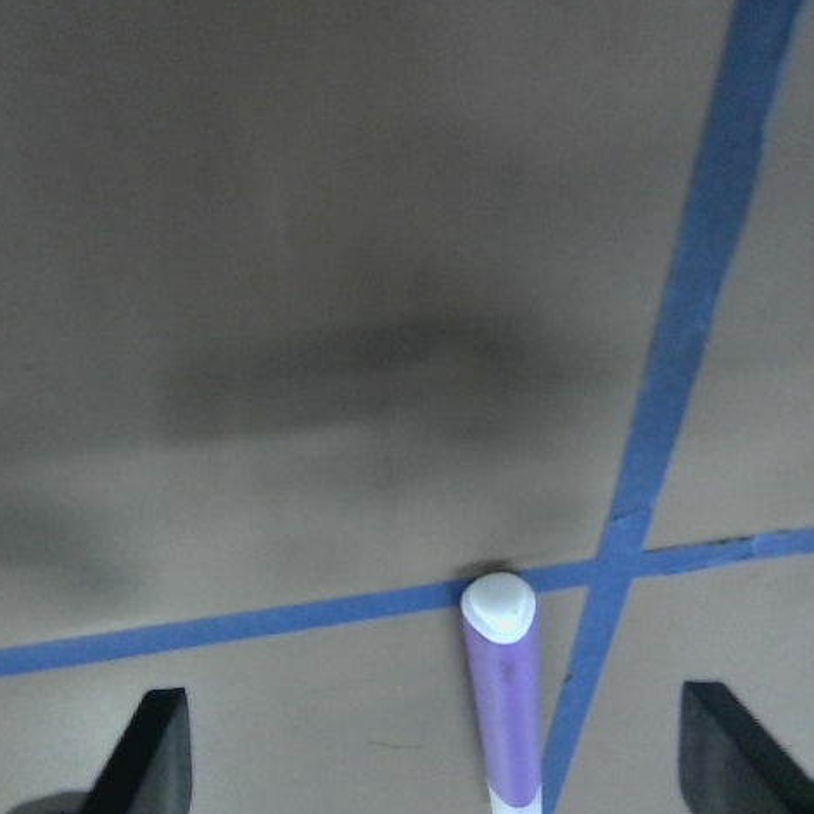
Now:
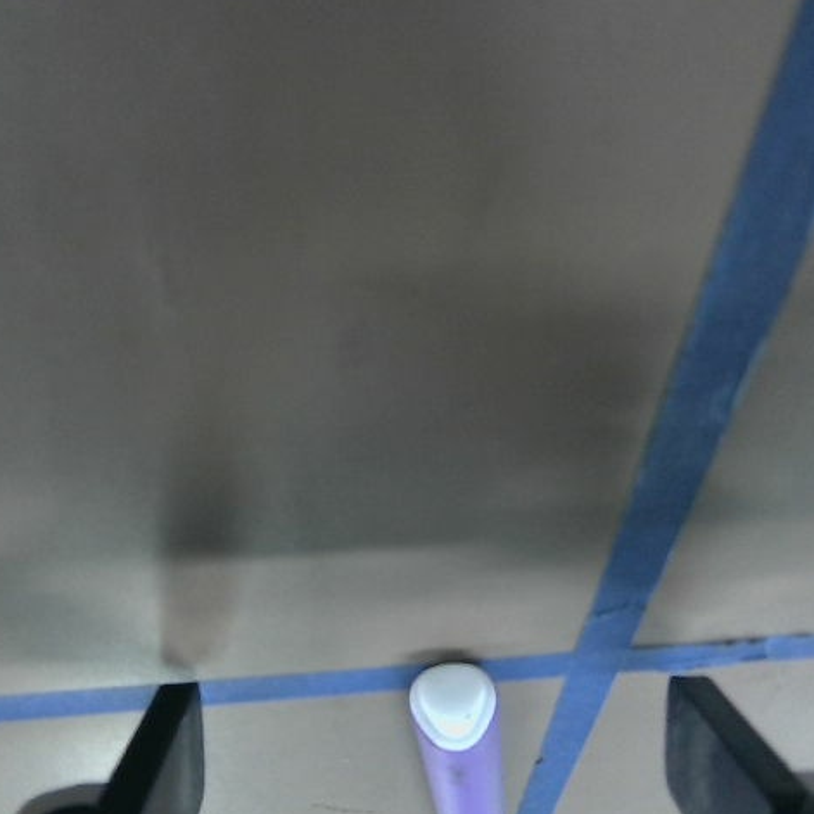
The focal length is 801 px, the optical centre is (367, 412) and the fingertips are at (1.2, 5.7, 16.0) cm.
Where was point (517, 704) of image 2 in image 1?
[548, 618]
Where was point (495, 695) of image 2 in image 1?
[534, 596]
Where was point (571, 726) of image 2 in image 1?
[594, 639]
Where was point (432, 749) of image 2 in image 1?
[485, 646]
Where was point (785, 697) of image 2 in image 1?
[771, 597]
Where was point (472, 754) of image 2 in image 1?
[520, 648]
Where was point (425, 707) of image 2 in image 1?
[476, 609]
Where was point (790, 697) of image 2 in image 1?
[776, 597]
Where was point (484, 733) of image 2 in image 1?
[528, 629]
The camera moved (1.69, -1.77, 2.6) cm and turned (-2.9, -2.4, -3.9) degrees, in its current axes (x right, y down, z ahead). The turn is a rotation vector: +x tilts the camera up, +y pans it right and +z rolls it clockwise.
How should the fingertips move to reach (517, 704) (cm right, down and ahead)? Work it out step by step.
Same point in image 1: (548, 618)
Lens distortion: small
With the camera's turn undone = (548, 618) rotated by (2.9, 2.4, 3.9) degrees = (568, 590)
Shift in y = 590 − 704 = -114 px
Pixels from centre = 590 − 412 = 178 px
Depth = (focal length × move down − pixels from centre × move ahead) / shift = (801 × (-1.77) − 178 × 2.6) / (-114) = (-1417.77 − 462.8) / (-114) = -1880.57 / (-114) = 16.5 cm
Right of the camera = (x − centre x) × depth / focal length = (517 − 367) × 16.5 / 801 = 3.1 cm
Down from the camera = (y − centre y) × depth / focal length = (704 − 412) × 16.5 / 801 = 6.0 cm
From the fingertips = (right, down, depth) − fingertips = (3.1, 6.0, 16.5) − (1.2, 5.7, 16.0) = (1.9, 0.3, 0.5) cm
Between the fingers? yes
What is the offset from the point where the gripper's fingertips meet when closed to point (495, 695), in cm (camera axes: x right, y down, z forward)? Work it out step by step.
Same point in image 1: (534, 596)
Lens distortion: small
With the camera's turn undone = (534, 596) rotated by (2.9, 2.4, 3.9) degrees = (556, 567)
Shift in y = 567 − 695 = -128 px
Pixels from centre = 567 − 412 = 155 px
Depth = (focal length × move down − pixels from centre × move ahead) / shift = (801 × (-1.77) − 155 × 2.6) / (-128) = (-1417.77 − 403) / (-128) = -1820.77 / (-128) = 14.2 cm
Right of the camera = (x − centre x) × depth / focal length = (495 − 367) × 14.2 / 801 = 2.3 cm
Down from the camera = (y − centre y) × depth / focal length = (695 − 412) × 14.2 / 801 = 5.0 cm
From the fingertips = (right, down, depth) − fingertips = (2.3, 5.0, 14.2) − (1.2, 5.7, 16.0) = (1.1, -0.7, -1.8) cm
Between the fingers? yes
